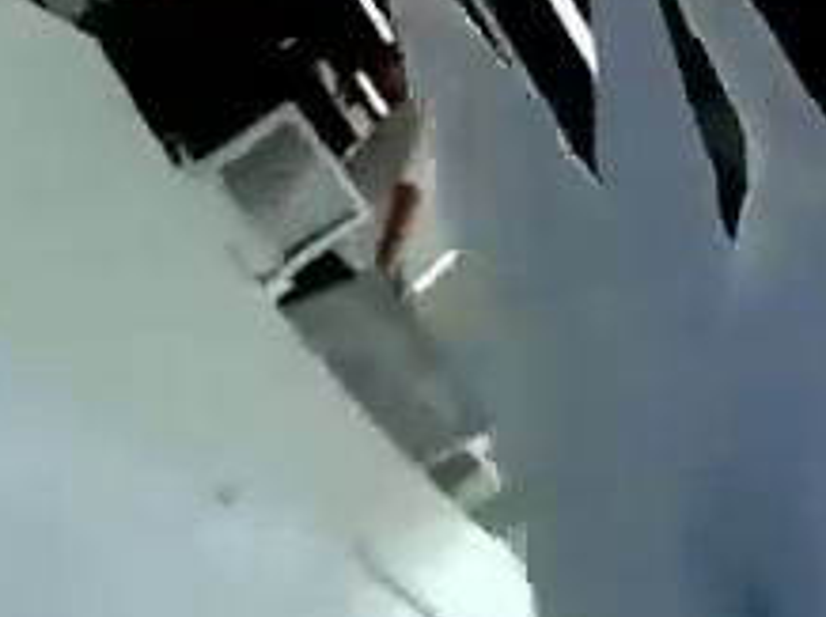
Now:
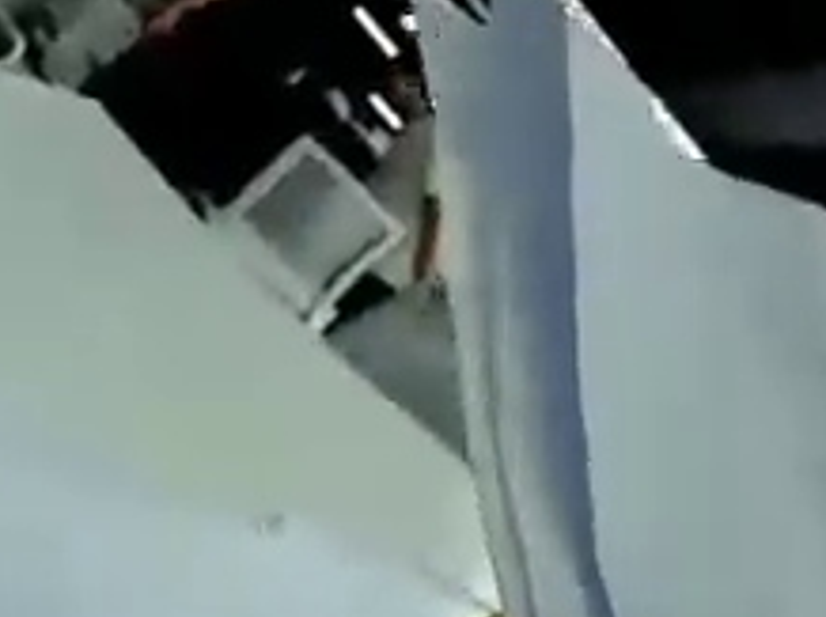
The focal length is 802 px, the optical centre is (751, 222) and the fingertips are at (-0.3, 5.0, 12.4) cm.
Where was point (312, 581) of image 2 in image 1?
[261, 561]
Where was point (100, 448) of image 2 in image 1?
[73, 405]
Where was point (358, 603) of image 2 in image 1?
[300, 589]
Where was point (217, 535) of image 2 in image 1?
[177, 506]
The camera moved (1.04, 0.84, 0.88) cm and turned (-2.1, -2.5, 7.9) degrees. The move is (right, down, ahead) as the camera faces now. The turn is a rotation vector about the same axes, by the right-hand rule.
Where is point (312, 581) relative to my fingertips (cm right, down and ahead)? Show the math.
Match in image 1: (261, 561)
Lens distortion: too large to triangulate
Depth by eye: about 26.8 cm
Right of the camera: about -18.0 cm
Down from the camera: about 14.7 cm
Offset = (right, down, depth) - fingertips = (-18.0, 14.7, 26.8) - (-0.3, 5.0, 12.4) = (-17.7, 9.7, 14.4) cm
If I closed now, would that point be between the fingertips? no
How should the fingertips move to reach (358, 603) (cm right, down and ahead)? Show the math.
Match in image 1: (300, 589)
Lens distortion: too large to triangulate
Depth by eye: about 28.5 cm
Right of the camera: about -16.9 cm
Down from the camera: about 16.4 cm
Offset = (right, down, depth) - fingertips = (-16.9, 16.4, 28.5) - (-0.3, 5.0, 12.4) = (-16.6, 11.4, 16.1) cm
If I closed now, would that point be between the fingertips? no
